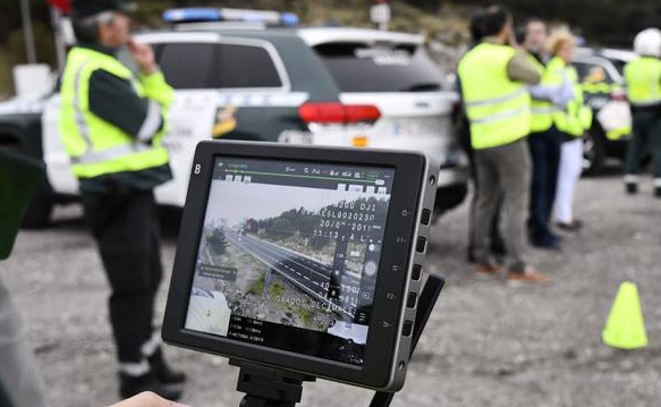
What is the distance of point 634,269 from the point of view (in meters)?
6.22

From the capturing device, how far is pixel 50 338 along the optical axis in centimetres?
493

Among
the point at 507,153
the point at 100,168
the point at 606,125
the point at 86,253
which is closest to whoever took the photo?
the point at 100,168

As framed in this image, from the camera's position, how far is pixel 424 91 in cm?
643

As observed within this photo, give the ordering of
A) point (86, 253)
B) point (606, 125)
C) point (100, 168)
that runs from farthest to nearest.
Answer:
point (606, 125)
point (86, 253)
point (100, 168)

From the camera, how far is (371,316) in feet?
4.64

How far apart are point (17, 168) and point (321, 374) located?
2.18ft

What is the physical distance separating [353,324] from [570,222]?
6560 millimetres

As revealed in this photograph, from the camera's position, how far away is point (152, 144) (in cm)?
392

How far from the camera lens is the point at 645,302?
5386 mm

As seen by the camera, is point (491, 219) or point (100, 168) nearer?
point (100, 168)

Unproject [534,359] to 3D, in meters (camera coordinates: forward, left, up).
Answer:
(4.42, -1.02, -0.78)

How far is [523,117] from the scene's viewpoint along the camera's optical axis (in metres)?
5.80

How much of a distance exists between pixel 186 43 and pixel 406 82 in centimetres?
174

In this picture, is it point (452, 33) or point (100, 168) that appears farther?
point (452, 33)

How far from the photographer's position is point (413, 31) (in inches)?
1140

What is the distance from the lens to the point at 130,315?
3.92 meters

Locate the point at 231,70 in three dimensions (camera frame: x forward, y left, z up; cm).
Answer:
(644, 71, 96)

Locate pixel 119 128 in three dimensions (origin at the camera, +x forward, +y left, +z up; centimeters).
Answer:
(374, 89, 31)

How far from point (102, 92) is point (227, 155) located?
222 cm

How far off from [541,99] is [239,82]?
2.21 metres

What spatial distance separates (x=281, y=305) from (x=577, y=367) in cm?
310

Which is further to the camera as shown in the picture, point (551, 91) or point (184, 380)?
point (551, 91)
